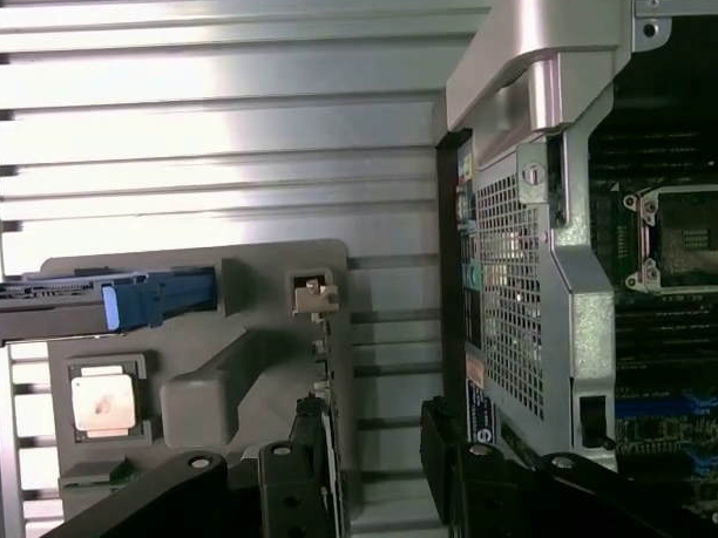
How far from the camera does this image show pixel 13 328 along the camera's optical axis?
0.568ft

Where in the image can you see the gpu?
(320, 389)

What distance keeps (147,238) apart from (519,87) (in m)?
0.265

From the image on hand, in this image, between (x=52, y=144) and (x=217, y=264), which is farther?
(x=52, y=144)

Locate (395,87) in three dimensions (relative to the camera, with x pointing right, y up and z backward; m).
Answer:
(0.026, 0.130, -0.329)

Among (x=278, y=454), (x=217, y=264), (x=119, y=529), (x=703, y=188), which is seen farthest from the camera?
(x=703, y=188)

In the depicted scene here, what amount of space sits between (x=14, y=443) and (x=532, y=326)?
0.370 m

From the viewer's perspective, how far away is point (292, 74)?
0.328 meters

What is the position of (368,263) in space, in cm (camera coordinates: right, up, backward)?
(0.7, 0.4, -33.5)

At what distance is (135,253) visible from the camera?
0.326 metres

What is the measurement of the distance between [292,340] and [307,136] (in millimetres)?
147

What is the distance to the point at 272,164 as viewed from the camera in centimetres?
33.1

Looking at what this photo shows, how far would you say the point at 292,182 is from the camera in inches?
13.06

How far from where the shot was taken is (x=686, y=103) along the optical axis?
308 mm

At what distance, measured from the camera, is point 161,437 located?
1.067ft

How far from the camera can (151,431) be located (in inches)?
12.38

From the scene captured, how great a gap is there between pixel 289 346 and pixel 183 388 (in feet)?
0.474

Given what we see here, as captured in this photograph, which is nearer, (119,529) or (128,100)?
(119,529)
